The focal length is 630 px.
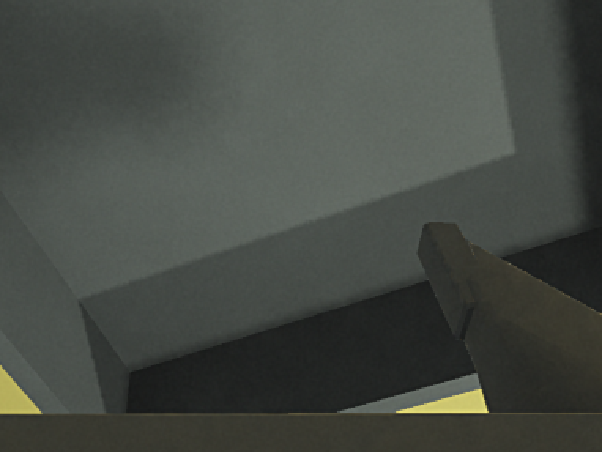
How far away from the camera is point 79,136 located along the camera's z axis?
17.2 centimetres

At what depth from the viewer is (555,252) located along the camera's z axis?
217 mm

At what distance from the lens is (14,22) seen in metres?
0.150

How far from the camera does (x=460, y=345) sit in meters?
0.201

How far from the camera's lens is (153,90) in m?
0.167

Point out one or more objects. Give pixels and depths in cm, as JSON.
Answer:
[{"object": "tray", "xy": [281, 51], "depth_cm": 16.6}]

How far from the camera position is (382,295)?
0.225 meters

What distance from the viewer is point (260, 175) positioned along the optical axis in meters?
0.189

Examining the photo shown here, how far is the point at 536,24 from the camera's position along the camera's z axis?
0.173 metres
